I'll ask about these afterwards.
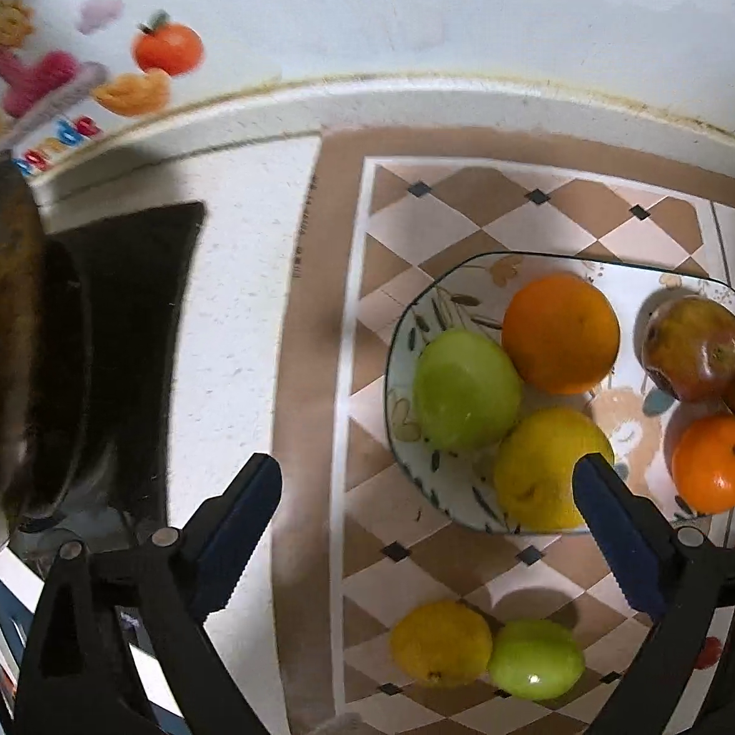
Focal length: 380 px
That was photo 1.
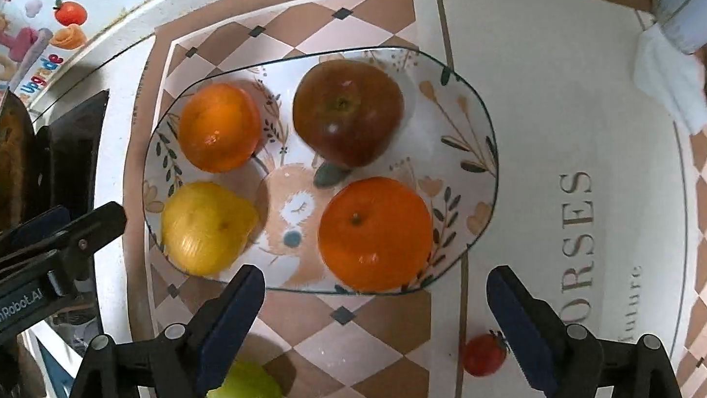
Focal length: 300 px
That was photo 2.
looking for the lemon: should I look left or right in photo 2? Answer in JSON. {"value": "left"}
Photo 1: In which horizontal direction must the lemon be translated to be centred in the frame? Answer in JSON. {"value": "left"}
